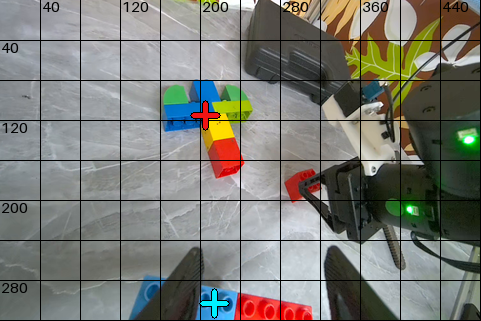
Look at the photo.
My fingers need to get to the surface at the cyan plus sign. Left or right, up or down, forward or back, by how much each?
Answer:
Approximately 3.3 cm left, 6.8 cm down and 1.9 cm forward.
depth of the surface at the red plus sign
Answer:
Roughly 29.4 cm from the viewpoint.
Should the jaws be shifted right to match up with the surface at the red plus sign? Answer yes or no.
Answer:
no
